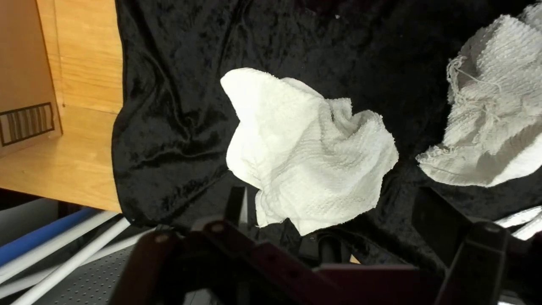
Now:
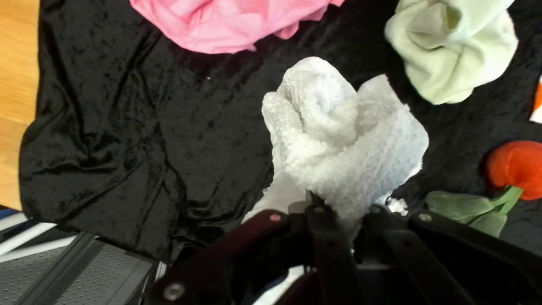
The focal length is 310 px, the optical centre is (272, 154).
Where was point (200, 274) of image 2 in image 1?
on the gripper
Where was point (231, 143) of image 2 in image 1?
[369, 101]
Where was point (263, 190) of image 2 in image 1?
[415, 158]
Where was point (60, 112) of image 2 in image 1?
[152, 91]
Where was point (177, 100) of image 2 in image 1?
[295, 53]
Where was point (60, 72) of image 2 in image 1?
[147, 39]
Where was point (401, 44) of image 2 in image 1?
out of view
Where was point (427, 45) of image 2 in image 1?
out of view
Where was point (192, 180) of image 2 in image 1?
hidden
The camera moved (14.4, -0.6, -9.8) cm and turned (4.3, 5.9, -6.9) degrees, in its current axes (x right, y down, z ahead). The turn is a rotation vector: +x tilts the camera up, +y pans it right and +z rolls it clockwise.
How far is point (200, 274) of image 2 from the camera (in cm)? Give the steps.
Same point in image 1: it moves with the camera, so can't triangulate
Depth ≈ 8.9 cm
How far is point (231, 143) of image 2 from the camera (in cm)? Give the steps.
Same point in image 1: (369, 101)
Lens distortion: small
Corrected for the turn = (369, 101) rotated by (-4.3, -5.9, 6.9) degrees = (338, 135)
Shift in x = 338 − 231 = 107 px
Pixels from centre = 338 − 272 = 66 px
Depth = (focal length × move right − pixels from centre × move ahead) ÷ shift = (310 × 14.4 − 66 × (-9.8)) ÷ 107 = (4464 − (-646.8)) ÷ 107 = 5110.8 ÷ 107 = 47.8 cm
